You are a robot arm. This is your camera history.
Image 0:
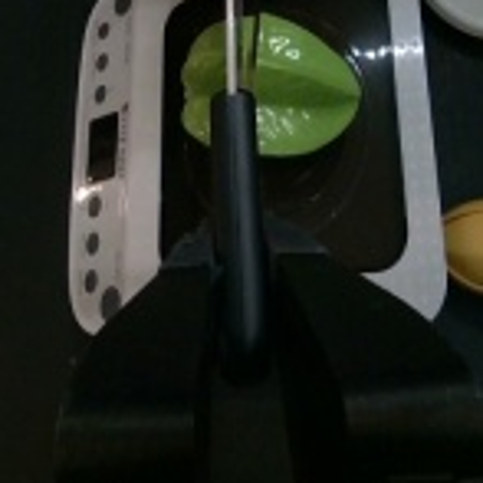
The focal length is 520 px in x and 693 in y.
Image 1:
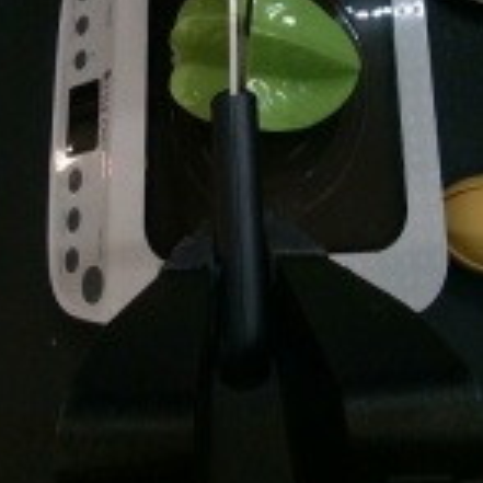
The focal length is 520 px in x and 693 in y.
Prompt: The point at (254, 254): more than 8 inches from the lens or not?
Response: no

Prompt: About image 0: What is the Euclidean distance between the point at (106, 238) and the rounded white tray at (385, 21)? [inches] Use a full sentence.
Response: The Euclidean distance from the point at (106, 238) to the rounded white tray at (385, 21) measures 6.4 inches.

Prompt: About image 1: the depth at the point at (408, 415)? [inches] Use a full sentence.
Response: The photo places the point at (408, 415) at a depth of 3.0 inches.

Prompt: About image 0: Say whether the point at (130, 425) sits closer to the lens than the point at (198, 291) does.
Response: yes

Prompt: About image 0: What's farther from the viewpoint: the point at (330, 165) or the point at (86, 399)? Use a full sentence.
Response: Of the two, the point at (330, 165) and the point at (86, 399), the farther is the point at (330, 165).

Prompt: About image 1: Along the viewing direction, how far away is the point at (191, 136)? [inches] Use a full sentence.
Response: The point at (191, 136) has a depth from the camera of 9.8 inches.

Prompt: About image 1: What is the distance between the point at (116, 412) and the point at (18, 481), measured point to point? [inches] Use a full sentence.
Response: Measured in 3D, the distance from the point at (116, 412) to the point at (18, 481) is 8.5 inches.

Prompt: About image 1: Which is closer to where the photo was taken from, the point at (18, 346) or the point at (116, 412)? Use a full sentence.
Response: From the camera's viewpoint, the closer of the point at (18, 346) and the point at (116, 412) is the point at (116, 412).

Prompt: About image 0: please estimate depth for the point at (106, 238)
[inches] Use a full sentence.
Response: The point at (106, 238) has a depth from the camera of 10.2 inches.

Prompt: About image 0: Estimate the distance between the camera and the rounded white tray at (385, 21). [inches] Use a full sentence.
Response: The distance from the camera to the rounded white tray at (385, 21) is 10.0 inches.

